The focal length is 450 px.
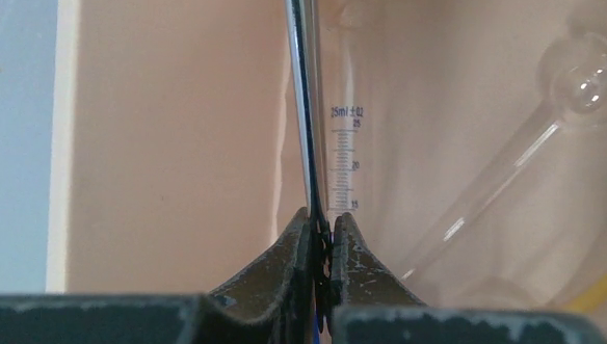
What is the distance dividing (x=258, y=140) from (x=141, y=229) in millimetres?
73

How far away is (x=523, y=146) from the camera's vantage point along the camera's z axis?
0.199 m

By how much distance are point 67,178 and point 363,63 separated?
0.150m

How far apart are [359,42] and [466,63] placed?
5.9cm

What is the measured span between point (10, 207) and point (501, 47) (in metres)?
0.316

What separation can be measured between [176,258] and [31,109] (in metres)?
0.155

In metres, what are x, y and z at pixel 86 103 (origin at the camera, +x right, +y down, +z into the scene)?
(-0.071, -0.023, 0.155)

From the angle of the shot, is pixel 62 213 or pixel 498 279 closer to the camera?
pixel 62 213

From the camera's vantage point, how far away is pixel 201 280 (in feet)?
0.670

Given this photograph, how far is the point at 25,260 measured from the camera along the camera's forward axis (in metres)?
0.351

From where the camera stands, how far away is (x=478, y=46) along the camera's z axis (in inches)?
8.17

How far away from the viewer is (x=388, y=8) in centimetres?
23.0

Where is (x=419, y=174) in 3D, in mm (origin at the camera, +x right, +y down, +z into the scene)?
(59, 1, 225)

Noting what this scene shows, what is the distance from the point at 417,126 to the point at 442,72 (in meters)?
0.029

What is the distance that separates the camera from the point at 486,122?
0.207 meters

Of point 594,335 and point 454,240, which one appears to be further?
point 454,240

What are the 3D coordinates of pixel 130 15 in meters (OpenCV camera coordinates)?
(-0.061, -0.056, 0.165)

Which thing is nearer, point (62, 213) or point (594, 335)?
point (594, 335)

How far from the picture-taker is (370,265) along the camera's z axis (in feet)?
0.314

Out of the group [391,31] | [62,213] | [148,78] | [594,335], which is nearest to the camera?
[594,335]

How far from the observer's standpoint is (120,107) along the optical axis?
166 millimetres

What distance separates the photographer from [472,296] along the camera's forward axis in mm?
213

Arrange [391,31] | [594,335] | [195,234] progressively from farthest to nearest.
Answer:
[391,31] → [195,234] → [594,335]
